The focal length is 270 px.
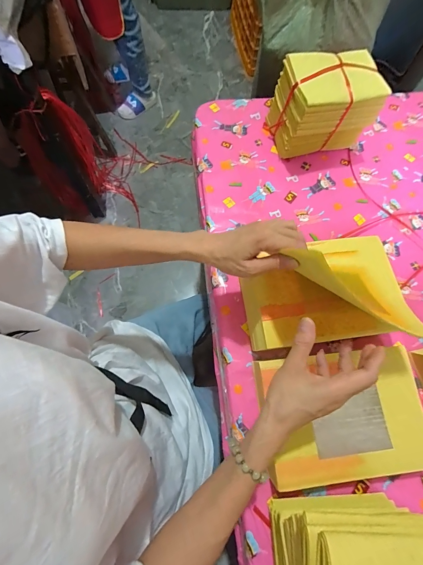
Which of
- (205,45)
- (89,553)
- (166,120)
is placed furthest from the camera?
(205,45)

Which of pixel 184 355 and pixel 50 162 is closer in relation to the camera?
pixel 184 355

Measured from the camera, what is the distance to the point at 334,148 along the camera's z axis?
578 mm

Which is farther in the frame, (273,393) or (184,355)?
(184,355)

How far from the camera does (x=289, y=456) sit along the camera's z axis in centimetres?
36.5

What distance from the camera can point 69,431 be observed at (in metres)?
0.225

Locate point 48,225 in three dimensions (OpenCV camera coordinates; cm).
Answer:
(-20.2, -7.0, 33.9)

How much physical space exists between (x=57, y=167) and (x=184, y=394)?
1.063 m

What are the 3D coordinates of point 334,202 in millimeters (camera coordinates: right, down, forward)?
(247, -160, 549)

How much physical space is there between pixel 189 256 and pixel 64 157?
1043 millimetres

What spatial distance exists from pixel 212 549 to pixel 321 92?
0.643 meters

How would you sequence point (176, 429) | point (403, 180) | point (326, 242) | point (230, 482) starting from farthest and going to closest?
point (403, 180) > point (176, 429) > point (326, 242) > point (230, 482)

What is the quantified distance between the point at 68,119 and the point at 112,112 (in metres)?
0.623

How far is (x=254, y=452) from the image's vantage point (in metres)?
0.284

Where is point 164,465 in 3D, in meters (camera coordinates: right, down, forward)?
(-0.078, 0.301, 0.451)

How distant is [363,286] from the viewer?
41.2cm

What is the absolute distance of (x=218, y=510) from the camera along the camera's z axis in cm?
27.9

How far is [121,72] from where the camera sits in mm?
1507

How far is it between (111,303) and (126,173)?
67.4cm

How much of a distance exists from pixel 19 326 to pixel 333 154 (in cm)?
63.1

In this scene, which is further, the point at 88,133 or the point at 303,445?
the point at 88,133

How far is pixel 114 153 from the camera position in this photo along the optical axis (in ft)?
4.669

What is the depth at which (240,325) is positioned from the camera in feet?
1.537
